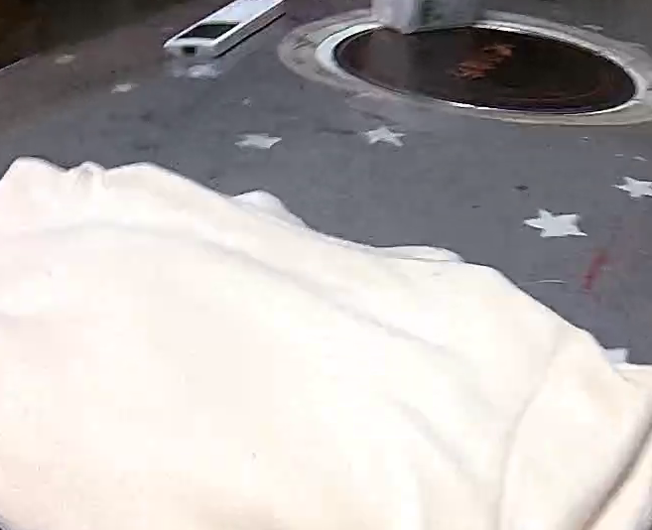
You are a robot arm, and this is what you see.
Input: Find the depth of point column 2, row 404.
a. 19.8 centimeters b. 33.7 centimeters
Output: a
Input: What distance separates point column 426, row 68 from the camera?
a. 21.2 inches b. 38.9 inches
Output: a
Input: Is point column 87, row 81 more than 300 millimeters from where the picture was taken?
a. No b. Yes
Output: b
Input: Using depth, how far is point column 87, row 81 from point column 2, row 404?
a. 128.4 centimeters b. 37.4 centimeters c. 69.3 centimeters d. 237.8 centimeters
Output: b
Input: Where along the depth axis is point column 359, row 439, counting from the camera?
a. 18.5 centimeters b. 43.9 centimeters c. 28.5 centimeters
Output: a
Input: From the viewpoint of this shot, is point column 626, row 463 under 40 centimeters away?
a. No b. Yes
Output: b
